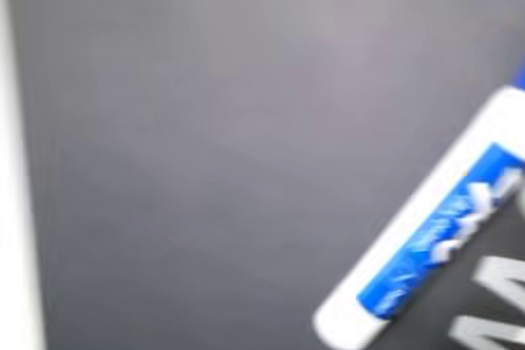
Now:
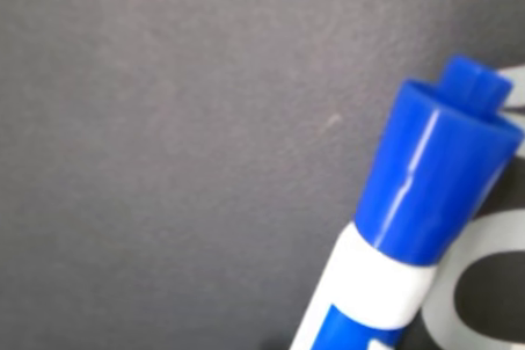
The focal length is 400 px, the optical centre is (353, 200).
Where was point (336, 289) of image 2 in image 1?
[486, 133]
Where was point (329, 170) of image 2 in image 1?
[494, 61]
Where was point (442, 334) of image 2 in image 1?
out of view
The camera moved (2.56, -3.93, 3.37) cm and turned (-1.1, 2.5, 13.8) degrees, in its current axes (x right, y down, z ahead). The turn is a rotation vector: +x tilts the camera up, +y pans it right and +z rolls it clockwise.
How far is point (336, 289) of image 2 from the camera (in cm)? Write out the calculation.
Same point in image 1: (486, 133)
Lens distortion: small
With the camera's turn undone = (486, 133) rotated by (1.1, -2.5, -13.8) degrees = (447, 99)
Shift in y = 99 - 289 = -190 px
Pixels from centre = 99 - 200 = -101 px
Depth = (focal length * move down - pixels from centre * move ahead) / shift = (400 * (-3.93) - (-101) * 3.37) / (-190) = (-1572 - (-340.37)) / (-190) = -1231.63 / (-190) = 6.5 cm
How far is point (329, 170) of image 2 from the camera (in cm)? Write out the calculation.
Same point in image 1: (494, 61)
Lens distortion: small
With the camera's turn undone = (494, 61) rotated by (1.1, -2.5, -13.8) degrees = (438, 27)
Shift in y = 27 - 170 = -143 px
Pixels from centre = 27 - 200 = -173 px
Depth = (focal length * move down - pixels from centre * move ahead) / shift = (400 * (-3.93) - (-173) * 3.37) / (-143) = (-1572 - (-583.01)) / (-143) = -988.99 / (-143) = 6.9 cm
